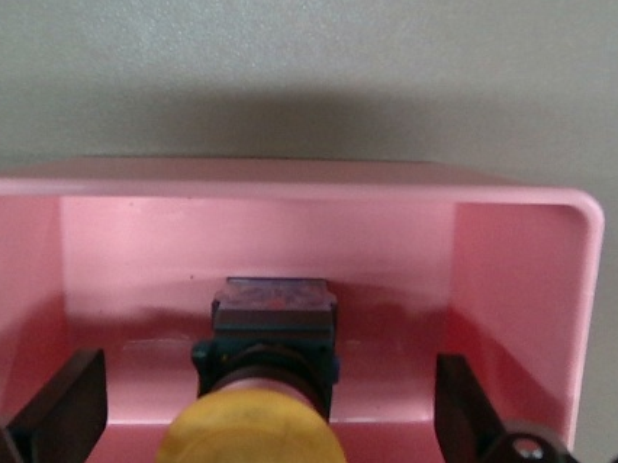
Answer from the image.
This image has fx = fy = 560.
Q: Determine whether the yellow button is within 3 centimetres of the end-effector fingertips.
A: no
